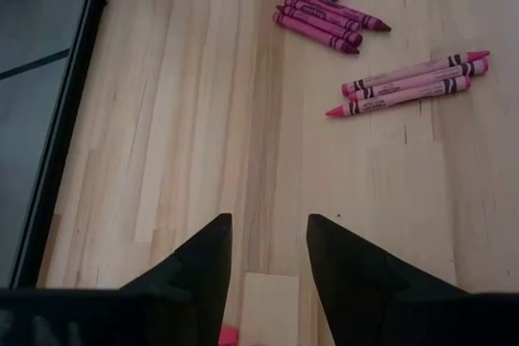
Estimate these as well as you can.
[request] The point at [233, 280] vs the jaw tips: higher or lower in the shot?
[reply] lower
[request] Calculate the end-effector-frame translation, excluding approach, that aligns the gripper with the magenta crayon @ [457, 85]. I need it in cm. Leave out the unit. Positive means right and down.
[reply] 12.7, -4.3
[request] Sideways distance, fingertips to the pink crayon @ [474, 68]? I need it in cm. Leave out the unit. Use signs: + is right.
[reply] 13.7
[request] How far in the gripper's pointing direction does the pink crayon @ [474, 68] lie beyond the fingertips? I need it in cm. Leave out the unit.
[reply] 11.3
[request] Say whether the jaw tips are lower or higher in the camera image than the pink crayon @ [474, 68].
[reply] lower
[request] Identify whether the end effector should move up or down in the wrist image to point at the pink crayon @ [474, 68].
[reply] up
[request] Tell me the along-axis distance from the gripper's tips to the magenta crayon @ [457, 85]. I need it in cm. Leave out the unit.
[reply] 11.2
